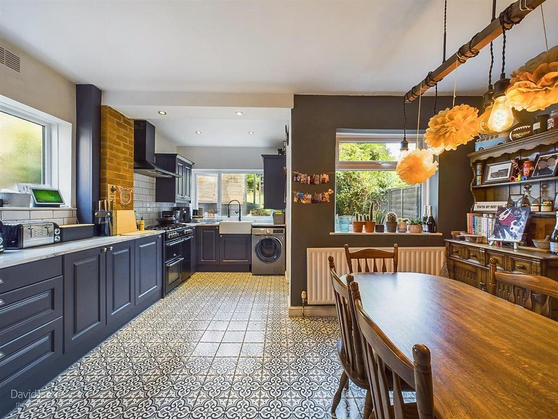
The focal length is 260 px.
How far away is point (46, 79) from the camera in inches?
94.6

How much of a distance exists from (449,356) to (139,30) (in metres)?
2.61

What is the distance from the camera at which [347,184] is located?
10.7ft

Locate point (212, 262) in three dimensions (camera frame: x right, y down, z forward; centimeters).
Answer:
(-123, 98, 472)

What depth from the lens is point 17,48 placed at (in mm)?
2115

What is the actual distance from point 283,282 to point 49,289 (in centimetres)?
297

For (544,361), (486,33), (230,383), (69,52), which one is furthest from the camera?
(69,52)

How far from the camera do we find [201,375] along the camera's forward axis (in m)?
1.88

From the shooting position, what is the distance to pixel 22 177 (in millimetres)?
2373

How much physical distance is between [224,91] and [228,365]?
8.72 ft

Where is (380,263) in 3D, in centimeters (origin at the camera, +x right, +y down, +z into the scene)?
(113, 60, 285)

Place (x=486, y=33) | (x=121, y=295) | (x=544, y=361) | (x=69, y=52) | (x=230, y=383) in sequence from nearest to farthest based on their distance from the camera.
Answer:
(x=544, y=361) → (x=486, y=33) → (x=230, y=383) → (x=69, y=52) → (x=121, y=295)

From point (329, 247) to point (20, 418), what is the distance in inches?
103

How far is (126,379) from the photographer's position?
1.84 meters

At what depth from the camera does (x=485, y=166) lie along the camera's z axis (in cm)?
276

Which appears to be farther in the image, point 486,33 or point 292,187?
point 292,187

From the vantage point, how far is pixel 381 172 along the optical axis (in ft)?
10.7

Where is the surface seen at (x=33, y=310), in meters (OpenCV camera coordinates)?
(-1.58, 0.65, 1.64)

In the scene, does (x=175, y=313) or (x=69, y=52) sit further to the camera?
(x=175, y=313)

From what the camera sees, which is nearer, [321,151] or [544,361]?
[544,361]

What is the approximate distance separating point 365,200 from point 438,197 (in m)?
0.79

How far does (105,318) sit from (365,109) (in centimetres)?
336

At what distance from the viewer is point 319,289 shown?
2842mm
